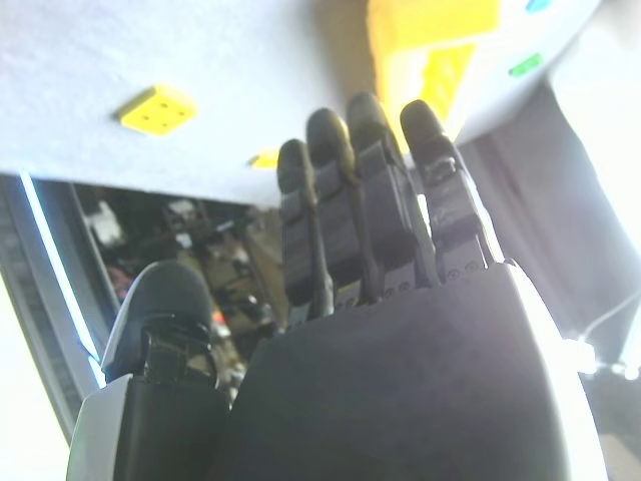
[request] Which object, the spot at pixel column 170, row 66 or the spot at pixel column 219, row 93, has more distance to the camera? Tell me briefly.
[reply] It would be the spot at pixel column 219, row 93.
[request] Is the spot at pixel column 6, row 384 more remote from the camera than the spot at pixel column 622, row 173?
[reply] No
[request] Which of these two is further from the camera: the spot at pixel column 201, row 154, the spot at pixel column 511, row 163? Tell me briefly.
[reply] That would be the spot at pixel column 511, row 163.
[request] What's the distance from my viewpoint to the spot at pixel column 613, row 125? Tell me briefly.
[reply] 56.2 centimetres, roughly.
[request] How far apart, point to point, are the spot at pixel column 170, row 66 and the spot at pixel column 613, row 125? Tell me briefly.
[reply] The distance is about 68.3 centimetres.
